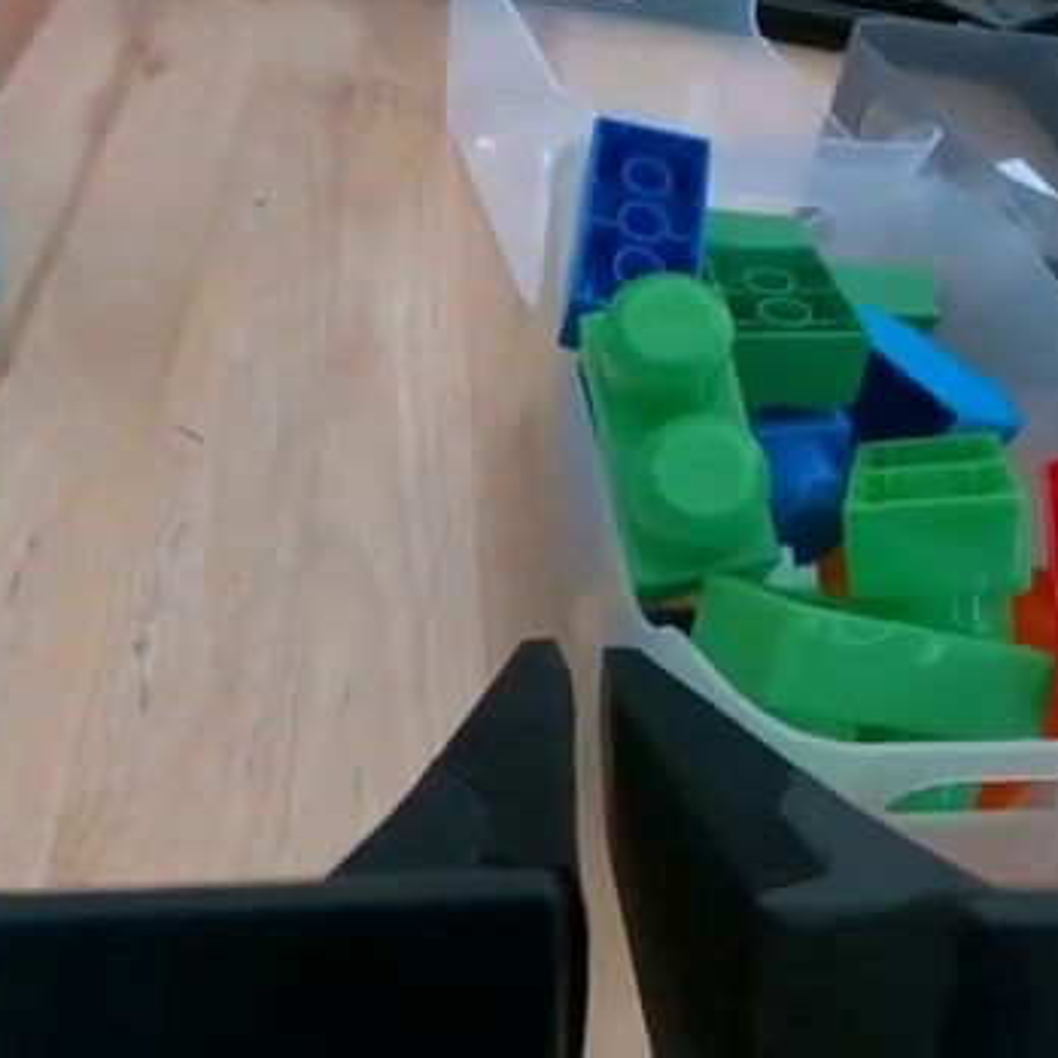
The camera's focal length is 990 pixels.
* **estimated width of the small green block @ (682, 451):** 31mm
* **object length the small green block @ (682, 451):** 61mm
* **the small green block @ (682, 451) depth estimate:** 191mm
